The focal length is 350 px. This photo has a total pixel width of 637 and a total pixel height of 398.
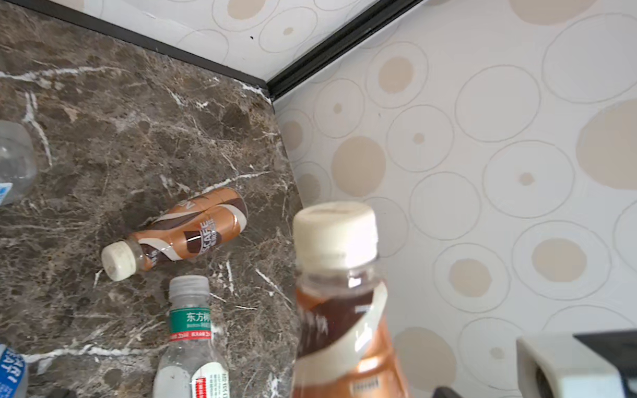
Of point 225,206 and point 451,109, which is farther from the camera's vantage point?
point 451,109

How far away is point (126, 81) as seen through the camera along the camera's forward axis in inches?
15.22

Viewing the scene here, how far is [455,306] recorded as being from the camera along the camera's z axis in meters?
0.618

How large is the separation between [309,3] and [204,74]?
19.5cm

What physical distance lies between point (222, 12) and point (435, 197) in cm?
43.2

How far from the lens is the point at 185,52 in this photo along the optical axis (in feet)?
1.714

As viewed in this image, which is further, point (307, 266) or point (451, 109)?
point (451, 109)

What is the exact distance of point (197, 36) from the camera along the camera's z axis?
519 mm

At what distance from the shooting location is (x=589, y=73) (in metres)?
0.538

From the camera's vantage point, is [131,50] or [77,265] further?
[131,50]

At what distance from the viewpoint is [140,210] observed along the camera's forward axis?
349 mm

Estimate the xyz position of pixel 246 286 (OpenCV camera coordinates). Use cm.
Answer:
(-9.8, 11.0, 45.5)

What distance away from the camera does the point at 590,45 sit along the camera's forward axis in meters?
0.538

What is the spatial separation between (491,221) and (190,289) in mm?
468

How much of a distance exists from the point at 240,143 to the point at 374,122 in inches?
10.02

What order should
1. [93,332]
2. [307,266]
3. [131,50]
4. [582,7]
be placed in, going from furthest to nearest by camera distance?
[582,7], [131,50], [93,332], [307,266]

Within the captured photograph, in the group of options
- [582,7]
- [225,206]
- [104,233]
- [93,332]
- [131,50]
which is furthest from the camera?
[582,7]

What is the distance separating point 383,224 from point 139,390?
480 millimetres

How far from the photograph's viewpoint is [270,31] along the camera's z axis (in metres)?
0.586

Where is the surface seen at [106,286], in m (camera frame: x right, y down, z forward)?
(-0.198, 0.077, 0.293)

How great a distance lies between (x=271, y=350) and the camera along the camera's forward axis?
0.458m

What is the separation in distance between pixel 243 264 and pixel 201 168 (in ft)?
0.437

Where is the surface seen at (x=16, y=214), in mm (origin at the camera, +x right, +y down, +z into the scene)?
(-249, 12, 246)
